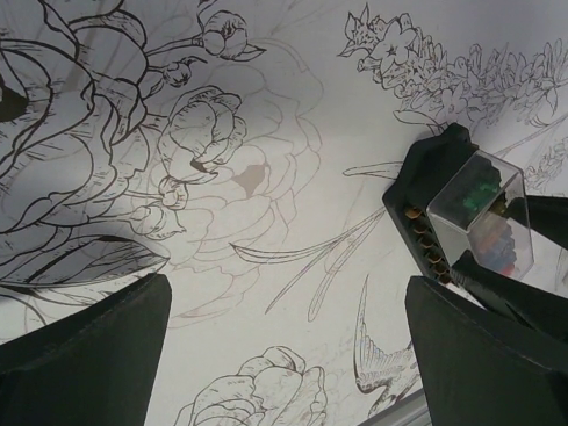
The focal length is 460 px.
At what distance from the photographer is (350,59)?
0.16 meters

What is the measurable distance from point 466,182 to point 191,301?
0.421 feet

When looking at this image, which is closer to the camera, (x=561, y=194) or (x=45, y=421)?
(x=45, y=421)

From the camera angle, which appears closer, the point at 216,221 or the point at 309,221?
the point at 216,221

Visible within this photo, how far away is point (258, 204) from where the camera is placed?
173 mm

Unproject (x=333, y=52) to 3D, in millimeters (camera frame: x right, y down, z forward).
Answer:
(17, -55, 158)

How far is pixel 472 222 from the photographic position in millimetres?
197

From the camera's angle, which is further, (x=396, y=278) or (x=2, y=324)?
(x=396, y=278)

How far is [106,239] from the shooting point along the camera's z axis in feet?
0.47

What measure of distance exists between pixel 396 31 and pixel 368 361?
0.678 ft

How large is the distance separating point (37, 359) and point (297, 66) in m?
0.12

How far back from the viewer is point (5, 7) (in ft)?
0.34

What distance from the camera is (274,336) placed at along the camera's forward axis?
0.22m

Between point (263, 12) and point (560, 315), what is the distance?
15.2 cm

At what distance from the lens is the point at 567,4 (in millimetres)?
223

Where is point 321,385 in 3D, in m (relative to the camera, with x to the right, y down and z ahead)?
(0.023, 0.105, 0.272)

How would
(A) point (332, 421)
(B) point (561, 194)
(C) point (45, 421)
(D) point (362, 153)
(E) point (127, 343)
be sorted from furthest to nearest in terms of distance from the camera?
(B) point (561, 194)
(A) point (332, 421)
(D) point (362, 153)
(E) point (127, 343)
(C) point (45, 421)

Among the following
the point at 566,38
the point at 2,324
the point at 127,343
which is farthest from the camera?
the point at 566,38

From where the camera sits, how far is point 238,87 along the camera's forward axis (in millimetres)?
144

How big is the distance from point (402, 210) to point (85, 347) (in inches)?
6.32

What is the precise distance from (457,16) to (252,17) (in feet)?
0.31

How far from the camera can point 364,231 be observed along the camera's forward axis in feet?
0.72

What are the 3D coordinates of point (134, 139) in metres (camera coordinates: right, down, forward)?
(-0.043, -0.021, 0.133)
